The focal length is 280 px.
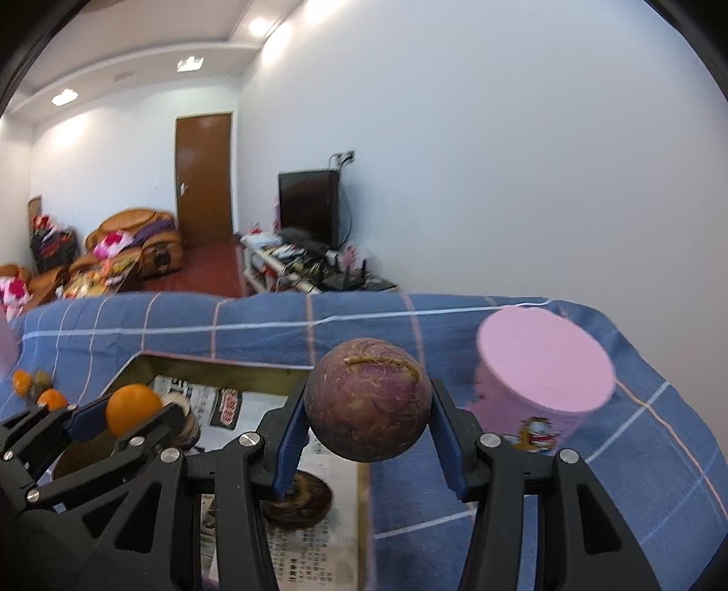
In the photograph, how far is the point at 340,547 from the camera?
11.3 centimetres

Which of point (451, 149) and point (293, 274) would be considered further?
point (293, 274)

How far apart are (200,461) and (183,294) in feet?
0.796

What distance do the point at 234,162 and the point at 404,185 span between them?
3544 millimetres

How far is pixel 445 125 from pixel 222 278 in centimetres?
244.5

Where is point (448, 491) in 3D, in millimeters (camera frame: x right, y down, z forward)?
(53, 115, 148)

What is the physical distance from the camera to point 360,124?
124.6 centimetres

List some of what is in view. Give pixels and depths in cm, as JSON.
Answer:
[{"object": "purple fruit", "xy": [367, 400], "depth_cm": 8.1}]

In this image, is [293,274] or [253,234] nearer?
[293,274]

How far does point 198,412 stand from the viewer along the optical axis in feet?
0.616

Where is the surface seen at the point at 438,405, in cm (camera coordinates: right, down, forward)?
(2.5, 3.2, 9.2)

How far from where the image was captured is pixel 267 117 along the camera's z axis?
218.9cm

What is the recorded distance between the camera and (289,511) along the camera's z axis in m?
0.116

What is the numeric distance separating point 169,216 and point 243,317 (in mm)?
3745

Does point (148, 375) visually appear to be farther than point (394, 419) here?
Yes

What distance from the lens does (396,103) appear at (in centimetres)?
102.4

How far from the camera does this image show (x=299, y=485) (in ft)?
0.421

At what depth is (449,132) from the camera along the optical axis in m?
0.878
